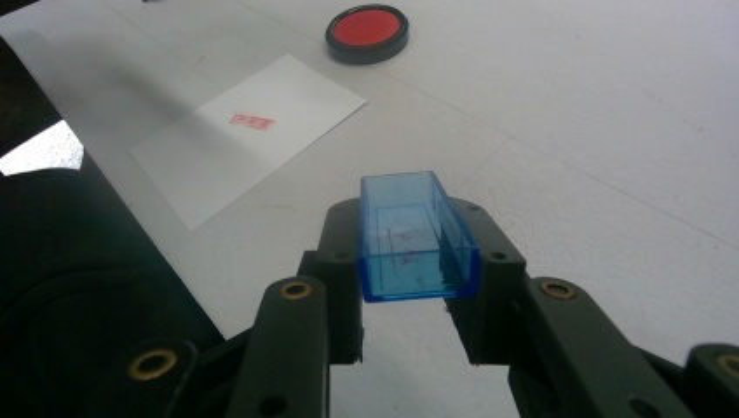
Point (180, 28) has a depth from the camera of thirty-eight centimetres.
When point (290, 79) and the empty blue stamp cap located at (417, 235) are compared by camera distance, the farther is point (290, 79).
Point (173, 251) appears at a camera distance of twenty-two centimetres.
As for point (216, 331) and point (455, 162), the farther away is point (455, 162).
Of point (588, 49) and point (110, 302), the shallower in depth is point (110, 302).
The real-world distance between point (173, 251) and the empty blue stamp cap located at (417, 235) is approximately nineteen centimetres.
